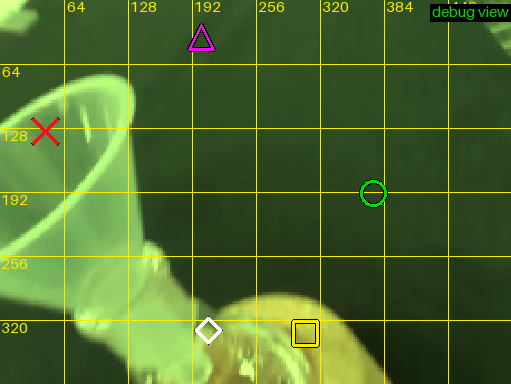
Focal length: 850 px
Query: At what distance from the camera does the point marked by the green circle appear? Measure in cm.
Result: 32.5
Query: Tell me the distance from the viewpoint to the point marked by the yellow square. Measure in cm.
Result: 25.4
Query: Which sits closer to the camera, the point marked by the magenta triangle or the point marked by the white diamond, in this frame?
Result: point marked by the white diamond
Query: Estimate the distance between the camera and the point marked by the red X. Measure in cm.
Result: 21.1
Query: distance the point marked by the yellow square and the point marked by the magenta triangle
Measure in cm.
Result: 25.7
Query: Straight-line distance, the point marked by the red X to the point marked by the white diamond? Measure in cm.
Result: 6.7
